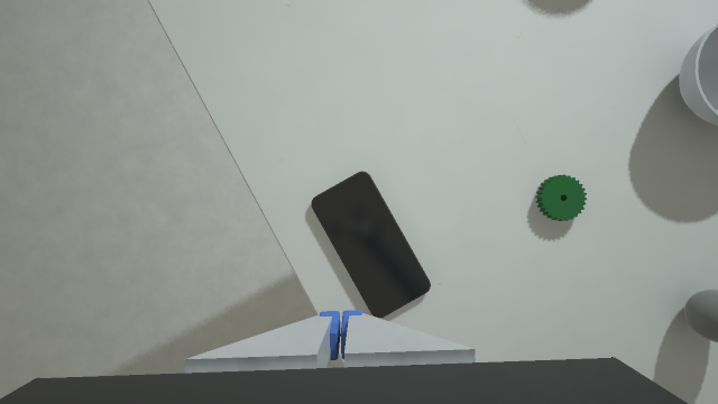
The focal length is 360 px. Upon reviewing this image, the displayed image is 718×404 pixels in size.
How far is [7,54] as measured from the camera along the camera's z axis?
1138mm

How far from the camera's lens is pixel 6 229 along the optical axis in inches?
44.45

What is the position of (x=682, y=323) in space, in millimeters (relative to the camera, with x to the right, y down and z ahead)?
(380, 143, 425)

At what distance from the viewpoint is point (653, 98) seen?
1.408 feet

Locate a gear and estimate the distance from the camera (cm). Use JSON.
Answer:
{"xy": [561, 198], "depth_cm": 42.6}

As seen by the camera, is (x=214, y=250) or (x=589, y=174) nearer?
(x=589, y=174)

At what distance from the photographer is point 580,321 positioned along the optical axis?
425 mm

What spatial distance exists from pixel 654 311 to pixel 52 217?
1484 millimetres

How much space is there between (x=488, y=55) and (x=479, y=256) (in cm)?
23.8

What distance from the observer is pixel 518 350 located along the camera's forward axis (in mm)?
425

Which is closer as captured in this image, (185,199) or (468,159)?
(468,159)

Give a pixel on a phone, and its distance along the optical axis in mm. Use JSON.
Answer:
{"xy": [370, 245], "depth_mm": 419}

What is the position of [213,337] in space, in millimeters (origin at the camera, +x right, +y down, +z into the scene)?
(-450, 419, 1123)

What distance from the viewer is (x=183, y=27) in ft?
1.415

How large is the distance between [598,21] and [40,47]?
1.491 m

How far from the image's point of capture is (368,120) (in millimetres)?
429

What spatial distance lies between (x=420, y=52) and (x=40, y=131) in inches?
50.38

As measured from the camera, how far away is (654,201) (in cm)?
42.7
